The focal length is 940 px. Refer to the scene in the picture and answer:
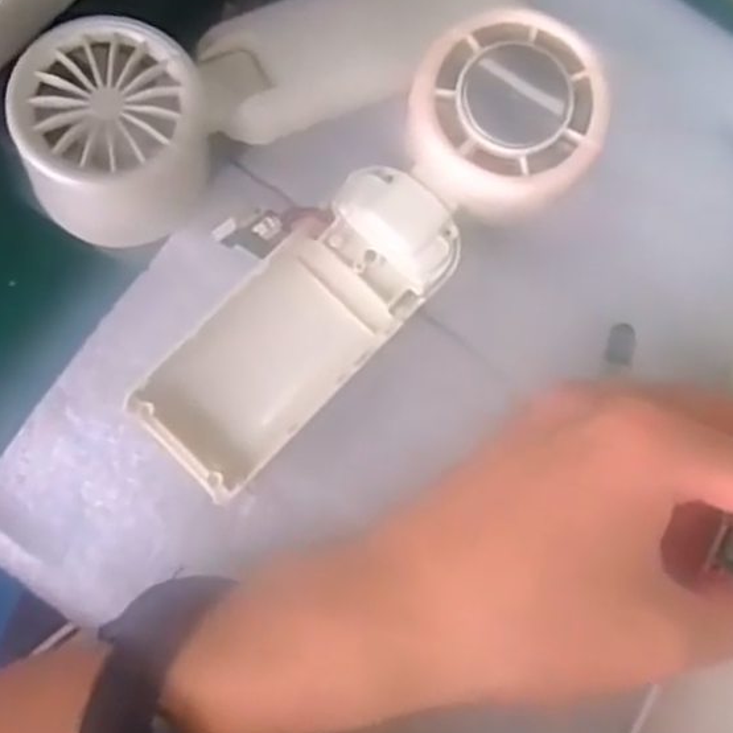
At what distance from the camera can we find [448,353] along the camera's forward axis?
30.1 centimetres

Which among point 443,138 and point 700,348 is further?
point 700,348

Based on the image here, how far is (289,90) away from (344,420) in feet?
0.345

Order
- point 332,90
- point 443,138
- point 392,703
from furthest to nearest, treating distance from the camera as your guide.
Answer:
point 332,90 → point 443,138 → point 392,703

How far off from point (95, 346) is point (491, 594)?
0.144 meters

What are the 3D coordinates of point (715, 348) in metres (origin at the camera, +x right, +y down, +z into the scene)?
(0.114, -0.007, 0.312)

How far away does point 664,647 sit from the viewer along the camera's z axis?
0.239 metres

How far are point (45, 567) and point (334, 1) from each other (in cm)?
20.2

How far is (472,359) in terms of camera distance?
0.302m

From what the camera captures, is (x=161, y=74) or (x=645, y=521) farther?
(x=161, y=74)

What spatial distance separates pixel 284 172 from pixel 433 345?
0.245 feet

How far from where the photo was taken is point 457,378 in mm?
302

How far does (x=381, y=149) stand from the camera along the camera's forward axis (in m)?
0.305

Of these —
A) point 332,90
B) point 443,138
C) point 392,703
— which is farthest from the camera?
point 332,90

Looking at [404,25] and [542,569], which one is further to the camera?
[404,25]

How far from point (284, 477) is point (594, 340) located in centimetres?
11.0

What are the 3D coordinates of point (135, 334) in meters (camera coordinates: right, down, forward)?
(-0.073, -0.011, 0.295)

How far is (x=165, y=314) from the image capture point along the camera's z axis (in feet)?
0.973

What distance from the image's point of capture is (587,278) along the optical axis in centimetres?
31.1

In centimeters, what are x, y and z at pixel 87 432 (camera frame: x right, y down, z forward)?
(-8.7, 2.0, 29.5)

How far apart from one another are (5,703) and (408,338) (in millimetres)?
156

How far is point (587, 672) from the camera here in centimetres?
23.4

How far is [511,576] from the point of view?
9.20 inches
